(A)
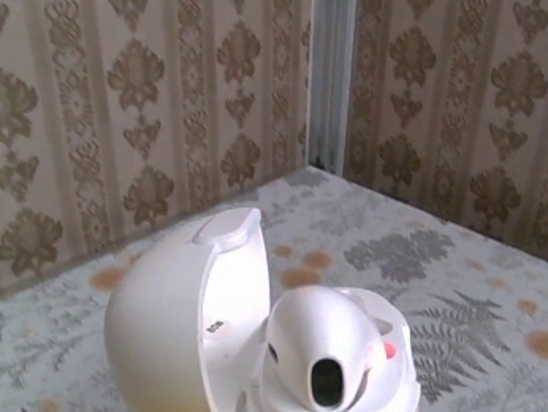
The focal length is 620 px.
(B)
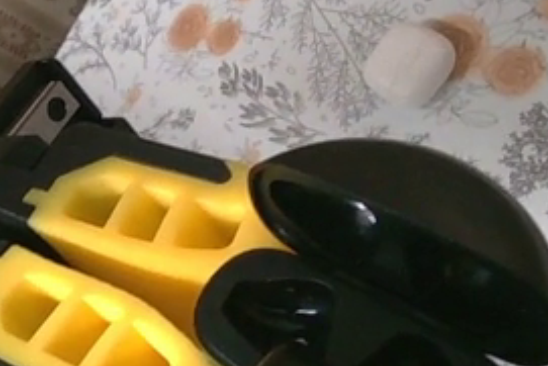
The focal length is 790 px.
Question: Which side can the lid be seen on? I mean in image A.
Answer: Left

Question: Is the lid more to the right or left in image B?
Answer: Right

